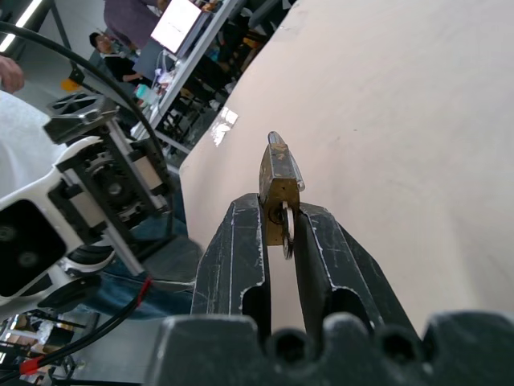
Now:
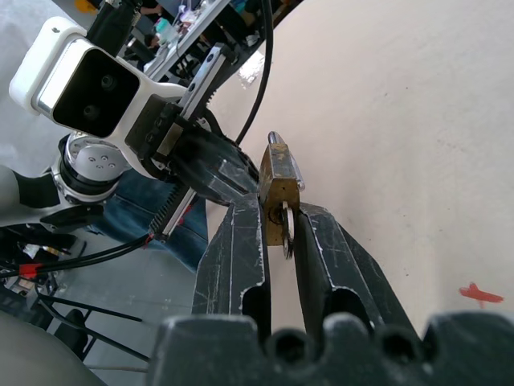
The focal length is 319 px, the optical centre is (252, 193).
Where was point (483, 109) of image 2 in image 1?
[433, 136]
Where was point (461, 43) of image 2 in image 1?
[402, 73]
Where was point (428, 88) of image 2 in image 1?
[380, 120]
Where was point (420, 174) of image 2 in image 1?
[385, 211]
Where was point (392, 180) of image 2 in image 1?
[360, 221]
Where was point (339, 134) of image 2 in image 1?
[307, 178]
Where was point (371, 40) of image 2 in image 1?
[324, 80]
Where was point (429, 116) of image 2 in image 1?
[385, 149]
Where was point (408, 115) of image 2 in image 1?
[366, 150]
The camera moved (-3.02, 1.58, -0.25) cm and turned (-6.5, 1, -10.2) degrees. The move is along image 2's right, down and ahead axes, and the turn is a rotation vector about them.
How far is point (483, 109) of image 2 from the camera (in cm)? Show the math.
In image 1: (433, 136)
Lens distortion: small
Without the rotation = (433, 136) rotated by (6.5, -1, 10.2) degrees = (440, 132)
Disparity in x = 440 - 483 = -43 px
Pixels from centre = 440 - 252 = 188 px
Depth = (focal length * move right - pixels from centre * move ahead) / disparity = (319 * (-3.02) - 188 * (-0.25)) / (-43) = (-963.38 - (-47)) / (-43) = -916.38 / (-43) = 21.3 cm
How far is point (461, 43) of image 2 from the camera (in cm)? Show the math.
In image 1: (402, 73)
Lens distortion: small
Without the rotation = (402, 73) rotated by (6.5, -1, 10.2) degrees = (425, 61)
Disparity in x = 425 - 461 = -36 px
Pixels from centre = 425 - 252 = 173 px
Depth = (focal length * move right - pixels from centre * move ahead) / disparity = (319 * (-3.02) - 173 * (-0.25)) / (-36) = (-963.38 - (-43.25)) / (-36) = -920.13 / (-36) = 25.6 cm
